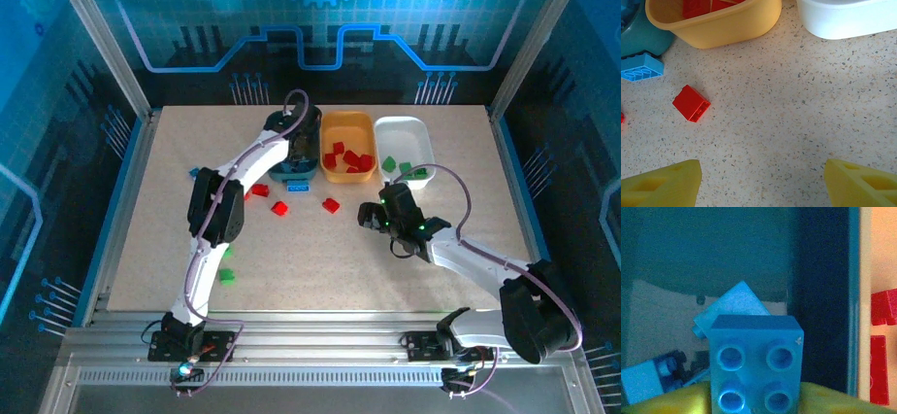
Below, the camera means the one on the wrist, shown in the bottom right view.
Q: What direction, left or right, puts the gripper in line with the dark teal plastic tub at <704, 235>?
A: left
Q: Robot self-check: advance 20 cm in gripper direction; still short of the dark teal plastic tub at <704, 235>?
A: no
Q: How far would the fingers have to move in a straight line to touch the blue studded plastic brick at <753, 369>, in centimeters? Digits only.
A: 2.5
